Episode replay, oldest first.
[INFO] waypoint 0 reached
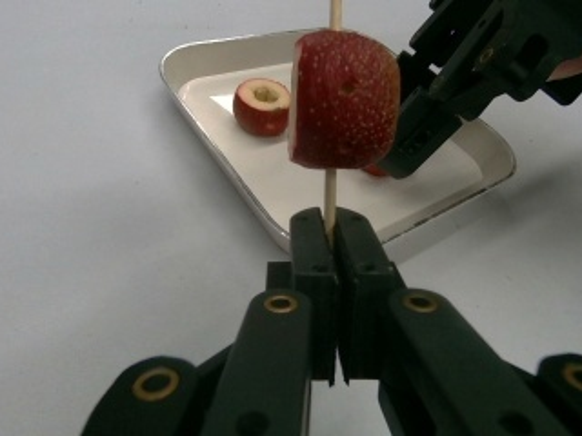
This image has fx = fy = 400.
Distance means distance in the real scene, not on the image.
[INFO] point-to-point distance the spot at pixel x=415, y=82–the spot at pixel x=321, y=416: 6.4 inches
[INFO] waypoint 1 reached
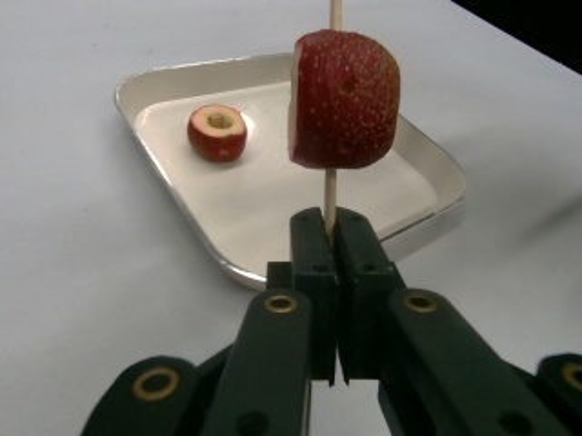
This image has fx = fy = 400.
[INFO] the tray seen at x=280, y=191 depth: 7.7 inches
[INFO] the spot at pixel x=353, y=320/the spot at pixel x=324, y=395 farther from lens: the spot at pixel x=324, y=395
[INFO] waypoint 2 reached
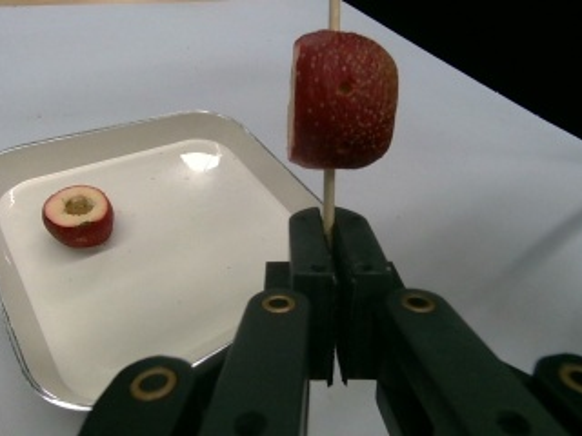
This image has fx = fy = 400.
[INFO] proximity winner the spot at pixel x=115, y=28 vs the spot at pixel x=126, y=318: the spot at pixel x=126, y=318
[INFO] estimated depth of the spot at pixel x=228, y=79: 13.1 inches
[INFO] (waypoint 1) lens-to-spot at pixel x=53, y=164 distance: 6.9 inches
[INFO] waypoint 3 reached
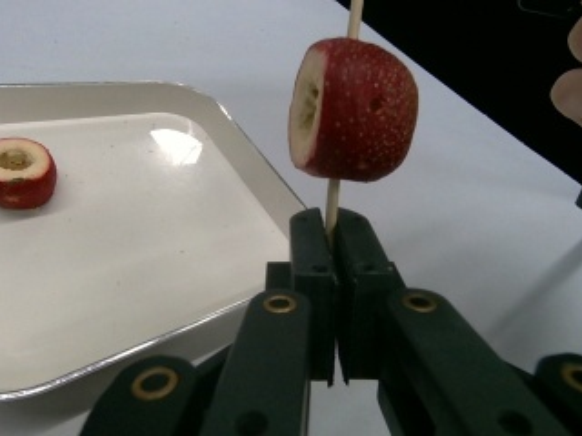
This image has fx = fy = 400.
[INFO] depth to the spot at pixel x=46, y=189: 6.2 inches
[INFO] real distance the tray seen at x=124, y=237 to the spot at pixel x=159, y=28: 9.0 inches
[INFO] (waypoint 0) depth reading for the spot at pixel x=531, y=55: 4.9 inches
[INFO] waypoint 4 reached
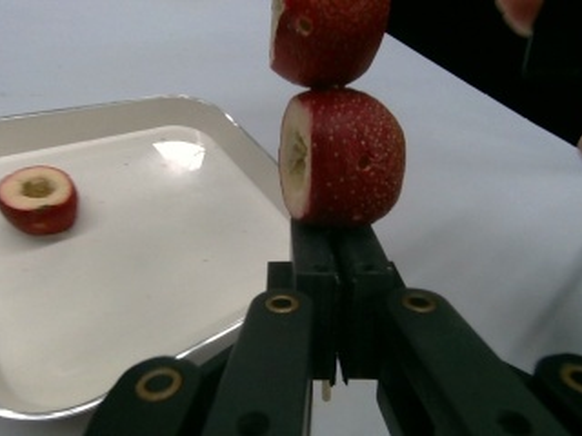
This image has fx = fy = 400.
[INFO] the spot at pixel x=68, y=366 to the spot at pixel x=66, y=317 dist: 0.8 inches
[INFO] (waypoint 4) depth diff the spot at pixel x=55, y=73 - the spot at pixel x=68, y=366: 4.8 inches
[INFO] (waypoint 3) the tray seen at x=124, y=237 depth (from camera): 6.5 inches
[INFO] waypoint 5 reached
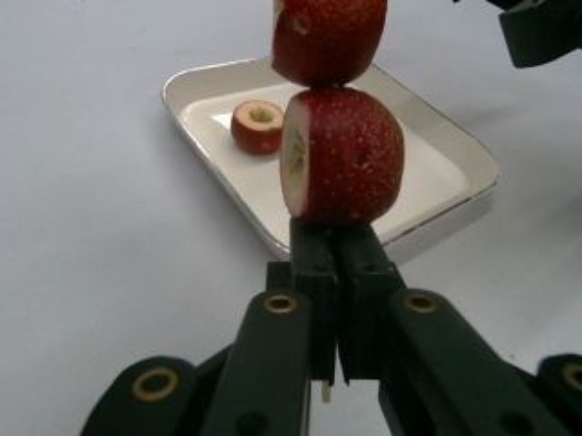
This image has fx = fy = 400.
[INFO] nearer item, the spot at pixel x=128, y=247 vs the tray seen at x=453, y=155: the spot at pixel x=128, y=247
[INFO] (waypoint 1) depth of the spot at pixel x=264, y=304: 2.8 inches
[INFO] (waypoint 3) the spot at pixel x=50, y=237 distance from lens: 6.1 inches
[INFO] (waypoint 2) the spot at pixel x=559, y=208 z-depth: 12.0 inches
